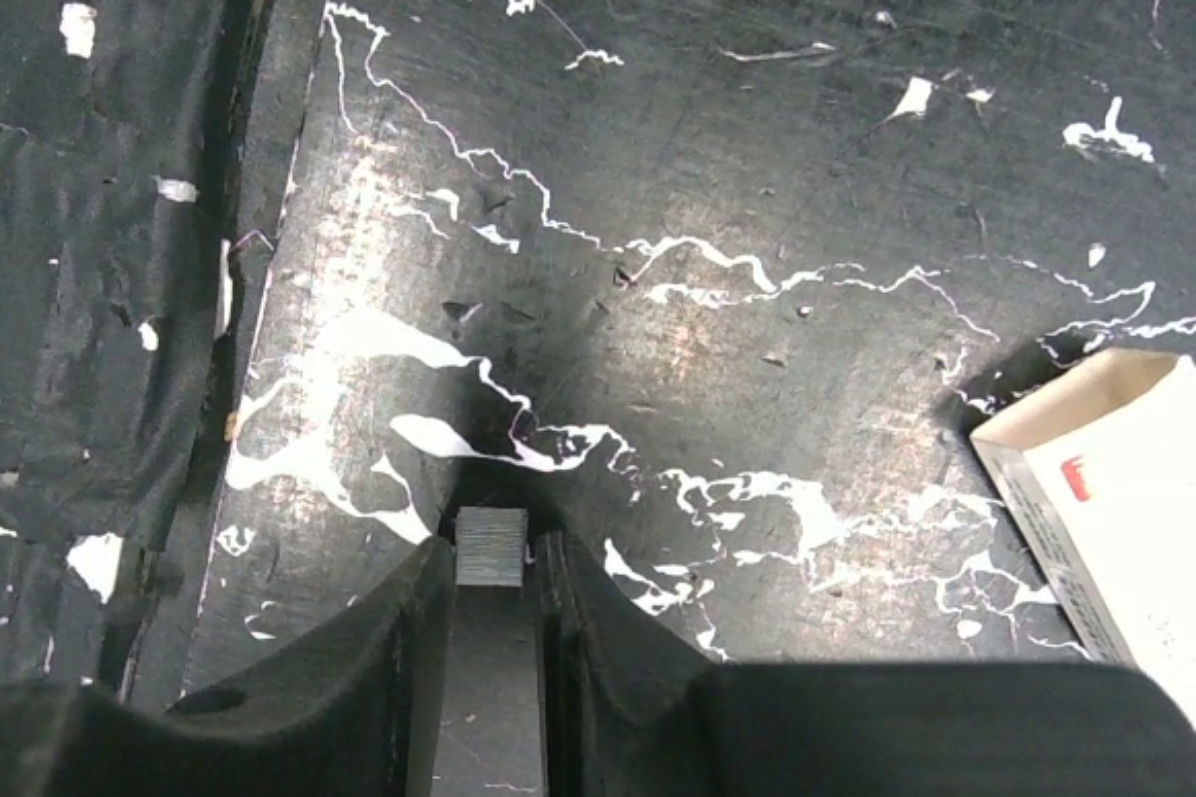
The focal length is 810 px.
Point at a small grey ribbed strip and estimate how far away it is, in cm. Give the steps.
Position in the image: (490, 546)
Opposite edges: (488, 585), (491, 507)
Size in pixels = √((491 − 488)² + (585 − 507)²) = 78 px
Physical size ≈ 1.5 cm
Distance = focal length × physical size / size in pixels = 810 × 1.5 / 78 = 15.6 cm
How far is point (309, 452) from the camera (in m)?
0.148
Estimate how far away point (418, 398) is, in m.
0.146
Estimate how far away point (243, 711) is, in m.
0.067
